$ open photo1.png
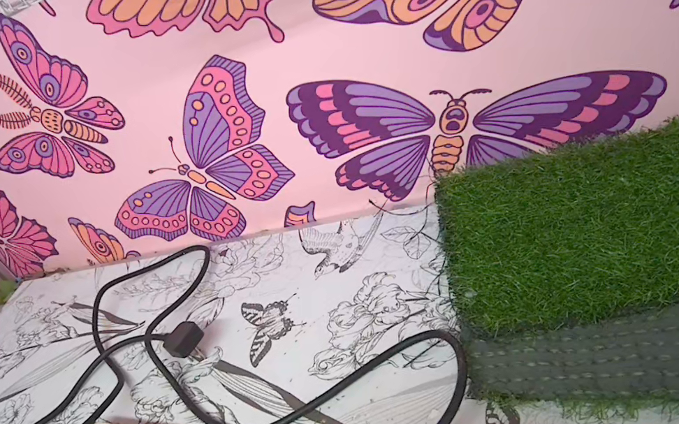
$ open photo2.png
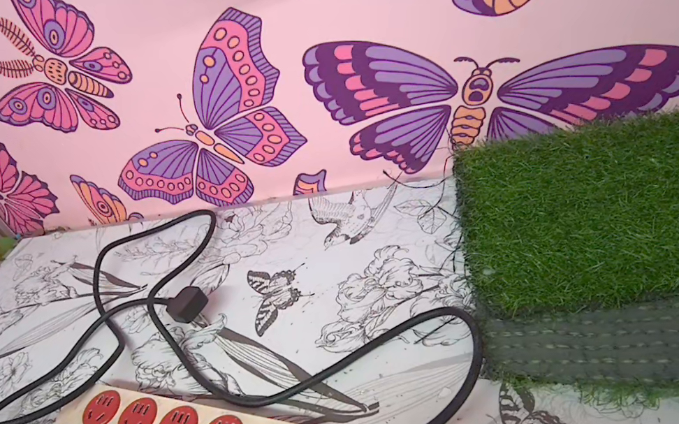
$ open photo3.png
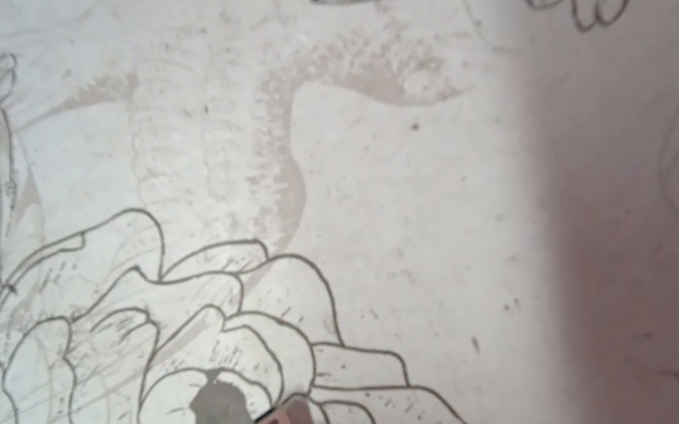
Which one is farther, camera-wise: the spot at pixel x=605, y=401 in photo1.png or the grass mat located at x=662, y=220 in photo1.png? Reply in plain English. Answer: Looks like the grass mat located at x=662, y=220 in photo1.png.
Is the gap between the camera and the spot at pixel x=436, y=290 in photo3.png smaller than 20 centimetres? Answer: Yes
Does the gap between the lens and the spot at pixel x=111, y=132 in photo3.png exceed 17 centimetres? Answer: No
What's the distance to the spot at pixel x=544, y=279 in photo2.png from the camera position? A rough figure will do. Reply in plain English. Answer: About 38 centimetres from the camera.
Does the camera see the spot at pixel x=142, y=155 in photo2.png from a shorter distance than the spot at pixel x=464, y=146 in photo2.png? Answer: No
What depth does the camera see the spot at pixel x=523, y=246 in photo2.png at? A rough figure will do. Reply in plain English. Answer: Maybe 41 centimetres.
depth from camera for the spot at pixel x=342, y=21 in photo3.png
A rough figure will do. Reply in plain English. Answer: 9 centimetres.
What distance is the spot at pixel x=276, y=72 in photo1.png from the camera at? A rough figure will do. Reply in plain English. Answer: Around 55 centimetres.
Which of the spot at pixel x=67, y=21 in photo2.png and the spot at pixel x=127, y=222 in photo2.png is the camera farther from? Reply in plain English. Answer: Looks like the spot at pixel x=127, y=222 in photo2.png.
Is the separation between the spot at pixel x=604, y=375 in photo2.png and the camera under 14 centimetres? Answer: No
